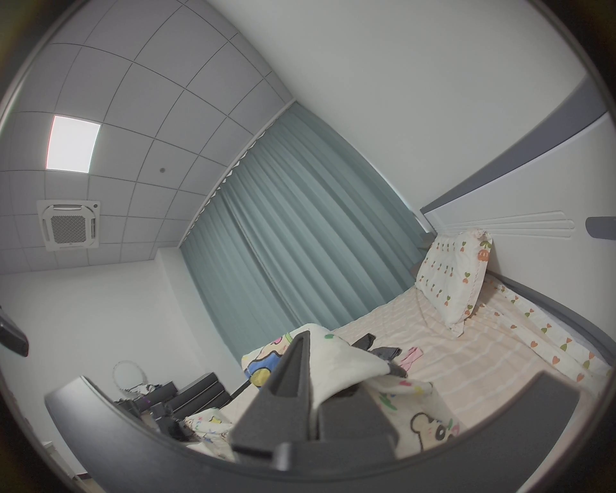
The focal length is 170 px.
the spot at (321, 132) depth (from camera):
1.7 meters.
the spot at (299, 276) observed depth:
1.8 meters.
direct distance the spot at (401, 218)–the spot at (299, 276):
1.2 meters.
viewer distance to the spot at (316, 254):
1.8 meters.
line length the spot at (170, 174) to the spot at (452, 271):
2.8 meters.
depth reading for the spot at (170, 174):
1.6 meters.
